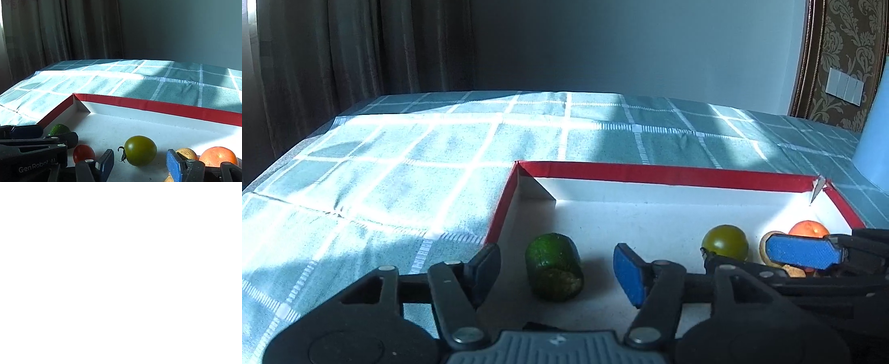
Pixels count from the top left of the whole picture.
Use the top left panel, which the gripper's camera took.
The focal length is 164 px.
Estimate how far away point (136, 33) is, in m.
1.101
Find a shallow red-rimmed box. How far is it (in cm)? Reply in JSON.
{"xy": [163, 105], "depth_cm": 23.1}
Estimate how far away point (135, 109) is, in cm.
24.6
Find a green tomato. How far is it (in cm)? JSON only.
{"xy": [140, 150], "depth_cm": 14.6}
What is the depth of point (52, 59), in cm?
77.0
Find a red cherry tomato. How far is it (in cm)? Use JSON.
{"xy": [83, 152], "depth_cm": 16.8}
